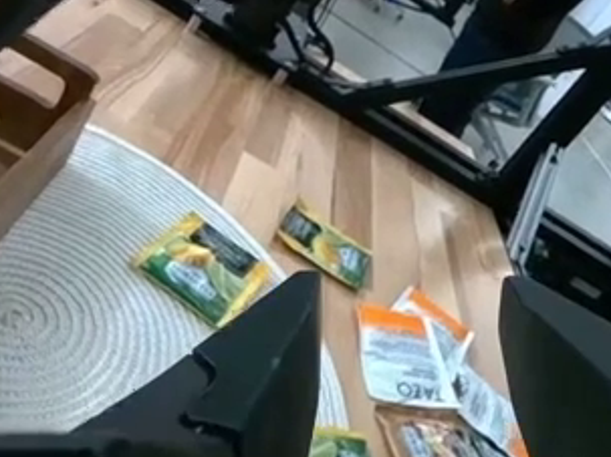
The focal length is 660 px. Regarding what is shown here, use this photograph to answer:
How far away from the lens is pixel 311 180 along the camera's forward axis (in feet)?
1.94

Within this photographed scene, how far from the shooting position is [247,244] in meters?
0.46

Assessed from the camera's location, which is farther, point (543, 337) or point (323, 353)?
point (323, 353)

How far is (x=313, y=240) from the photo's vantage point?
507 millimetres

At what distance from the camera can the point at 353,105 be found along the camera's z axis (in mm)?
748

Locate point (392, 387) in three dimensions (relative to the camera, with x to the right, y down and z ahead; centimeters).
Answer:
(5.7, 10.2, 42.2)

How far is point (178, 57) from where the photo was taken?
63.2 cm

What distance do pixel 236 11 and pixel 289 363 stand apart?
0.68 m

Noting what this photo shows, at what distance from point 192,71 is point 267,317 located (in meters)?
0.57

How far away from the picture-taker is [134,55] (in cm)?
58.5

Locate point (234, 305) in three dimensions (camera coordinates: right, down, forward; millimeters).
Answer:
(-41, 45, 399)

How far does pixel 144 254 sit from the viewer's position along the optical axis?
0.39m

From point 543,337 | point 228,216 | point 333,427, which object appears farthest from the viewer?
point 228,216

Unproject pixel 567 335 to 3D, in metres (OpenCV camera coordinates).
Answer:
(0.033, 0.014, 0.081)

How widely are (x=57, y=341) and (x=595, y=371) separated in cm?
28.8

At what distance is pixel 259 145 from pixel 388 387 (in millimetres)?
256

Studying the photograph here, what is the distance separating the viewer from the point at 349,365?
41.9 centimetres

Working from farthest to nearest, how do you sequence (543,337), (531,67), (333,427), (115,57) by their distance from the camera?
(531,67) → (115,57) → (333,427) → (543,337)

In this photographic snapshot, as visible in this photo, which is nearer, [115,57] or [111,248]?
[111,248]

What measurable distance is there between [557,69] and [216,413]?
0.72 meters

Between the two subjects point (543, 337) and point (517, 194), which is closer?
point (543, 337)

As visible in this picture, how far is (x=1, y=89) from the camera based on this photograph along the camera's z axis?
385 mm

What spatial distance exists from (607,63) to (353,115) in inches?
11.45
